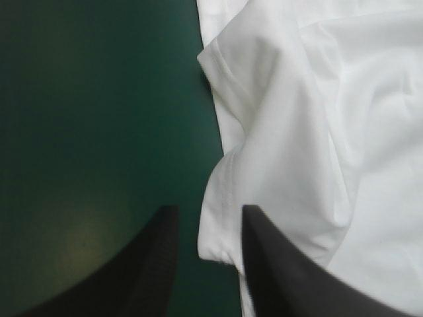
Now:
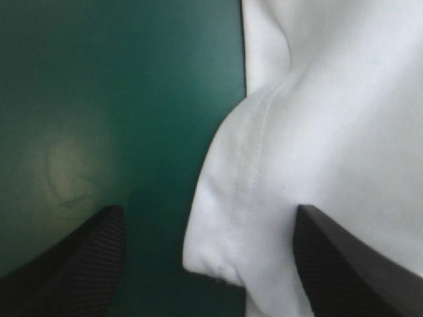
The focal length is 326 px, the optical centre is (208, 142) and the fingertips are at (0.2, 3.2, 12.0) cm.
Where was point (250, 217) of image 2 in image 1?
[232, 223]
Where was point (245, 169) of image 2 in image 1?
[225, 194]
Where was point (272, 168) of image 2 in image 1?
[238, 191]
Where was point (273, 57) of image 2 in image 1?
[235, 133]
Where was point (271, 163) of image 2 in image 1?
[237, 189]
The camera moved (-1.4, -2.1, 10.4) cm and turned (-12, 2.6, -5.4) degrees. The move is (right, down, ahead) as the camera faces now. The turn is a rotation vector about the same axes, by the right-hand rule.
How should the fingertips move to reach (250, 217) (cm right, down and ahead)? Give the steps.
In image 1: (232, 223)
Lens distortion: small
Without the rotation = (232, 223) rotated by (12, -2.6, 5.4) degrees = (212, 154)
Shift in y = 154 - 217 = -63 px
Pixels from centre = 154 - 142 = 12 px
Depth = (focal length × move down - pixels from centre × move ahead) / shift = (326 × (-2.1) - 12 × 10.4) / (-63) = (-684.6 - 124.8) / (-63) = -809.4 / (-63) = 12.8 cm
Right of the camera = (x - centre x) × depth / focal length = (250 - 208) × 12.8 / 326 = 1.6 cm
Down from the camera = (y - centre y) × depth / focal length = (217 - 142) × 12.8 / 326 = 2.9 cm
From the fingertips = (right, down, depth) - fingertips = (1.6, 2.9, 12.8) - (0.2, 3.2, 12.0) = (1.4, -0.3, 0.8) cm
Between the fingers? maybe
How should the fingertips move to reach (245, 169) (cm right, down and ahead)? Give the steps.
In image 1: (225, 194)
Lens distortion: small
Without the rotation = (225, 194) rotated by (12, -2.6, 5.4) degrees = (208, 126)
Shift in y = 126 - 169 = -43 px
Pixels from centre = 126 - 142 = -16 px
Depth = (focal length × move down - pixels from centre × move ahead) / shift = (326 × (-2.1) - (-16) × 10.4) / (-43) = (-684.6 - (-166.4)) / (-43) = -518.2 / (-43) = 12.1 cm
Right of the camera = (x - centre x) × depth / focal length = (245 - 208) × 12.1 / 326 = 1.4 cm
Down from the camera = (y - centre y) × depth / focal length = (169 - 142) × 12.1 / 326 = 1.0 cm
From the fingertips = (right, down, depth) - fingertips = (1.4, 1.0, 12.1) - (0.2, 3.2, 12.0) = (1.2, -2.2, 0.1) cm
Between the fingers? no
